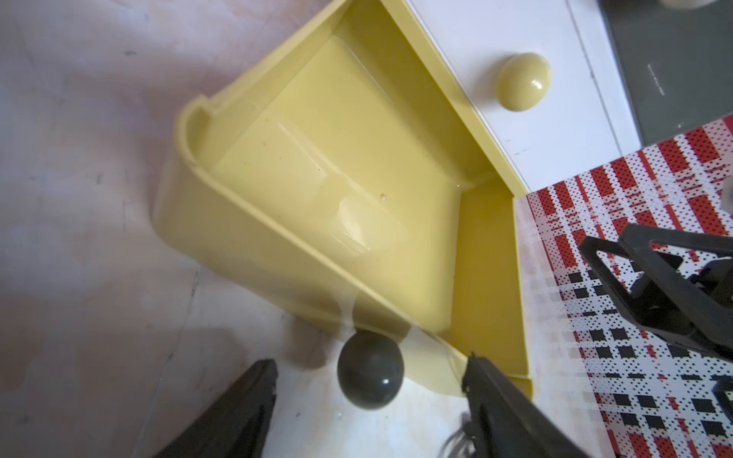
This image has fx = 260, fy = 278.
Suppose the yellow knob located at (525, 73) is moved to where the dark knob located at (370, 369) now sits. Which way does it go in the image, left or right?
Answer: left
If a text caption were centered exactly between the dark knob located at (370, 369) and the yellow knob located at (525, 73), on which side of the caption would the yellow knob located at (525, 73) be: right or left?
Answer: right
If the photo is trimmed a little at a time from the top, which of the yellow knob located at (525, 73) or the dark knob located at (370, 369) gets cut off first?
Answer: the yellow knob
